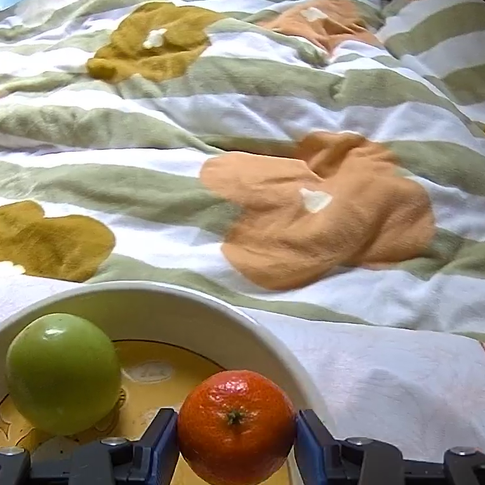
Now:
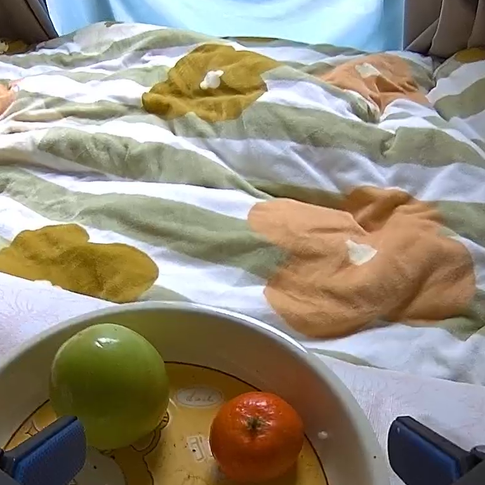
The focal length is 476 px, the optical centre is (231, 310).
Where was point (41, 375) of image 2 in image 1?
[0, 369]
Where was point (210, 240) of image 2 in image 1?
[164, 202]
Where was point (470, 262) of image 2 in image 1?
[428, 201]
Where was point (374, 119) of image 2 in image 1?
[322, 63]
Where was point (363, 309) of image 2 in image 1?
[322, 257]
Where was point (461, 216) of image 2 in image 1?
[416, 156]
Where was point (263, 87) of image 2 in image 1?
[206, 41]
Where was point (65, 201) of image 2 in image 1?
[19, 178]
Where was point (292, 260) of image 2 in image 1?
[247, 214]
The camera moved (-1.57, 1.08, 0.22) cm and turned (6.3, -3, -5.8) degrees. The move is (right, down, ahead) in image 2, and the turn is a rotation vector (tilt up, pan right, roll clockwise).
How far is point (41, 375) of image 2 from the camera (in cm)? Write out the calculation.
Same point in image 1: (0, 369)
Lens distortion: too large to triangulate
Depth by eye ≈ 22.7 cm
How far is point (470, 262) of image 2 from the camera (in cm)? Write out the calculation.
Same point in image 1: (428, 201)
Lens distortion: too large to triangulate
Depth by eye ≈ 50.5 cm
